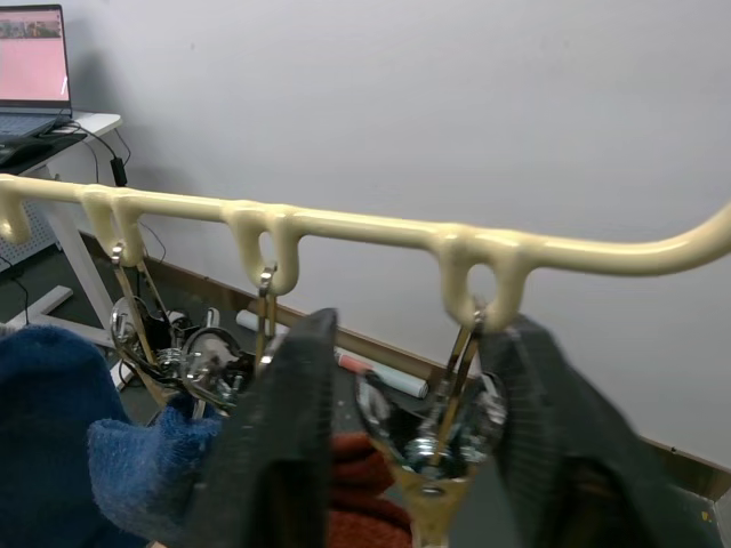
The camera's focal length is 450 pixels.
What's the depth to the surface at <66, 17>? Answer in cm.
It's about 100.9 cm away.
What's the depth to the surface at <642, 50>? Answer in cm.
It's about 61.1 cm away.
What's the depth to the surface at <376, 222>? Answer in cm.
It's about 9.5 cm away.
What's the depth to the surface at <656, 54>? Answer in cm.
It's about 60.7 cm away.
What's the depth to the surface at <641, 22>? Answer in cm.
It's about 59.6 cm away.
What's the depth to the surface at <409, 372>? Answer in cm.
It's about 116.9 cm away.
